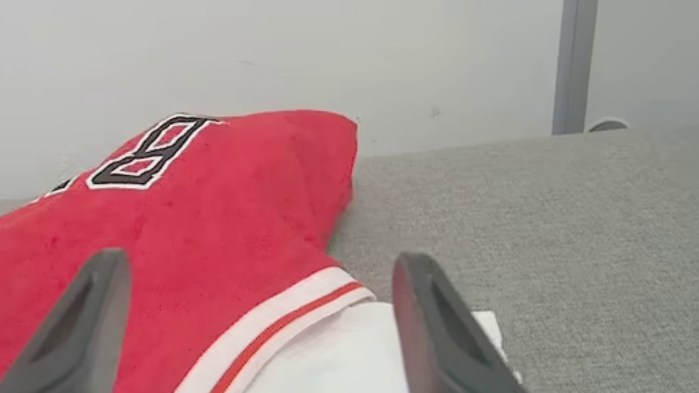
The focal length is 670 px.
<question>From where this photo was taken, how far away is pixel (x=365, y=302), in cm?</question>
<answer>26</answer>
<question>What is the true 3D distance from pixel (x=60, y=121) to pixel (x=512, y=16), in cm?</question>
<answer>38</answer>
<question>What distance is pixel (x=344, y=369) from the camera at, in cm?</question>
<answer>23</answer>
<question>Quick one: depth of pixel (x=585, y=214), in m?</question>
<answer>0.34</answer>
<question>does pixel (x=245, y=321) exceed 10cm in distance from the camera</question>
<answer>Yes</answer>
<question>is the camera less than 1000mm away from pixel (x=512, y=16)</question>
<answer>Yes</answer>
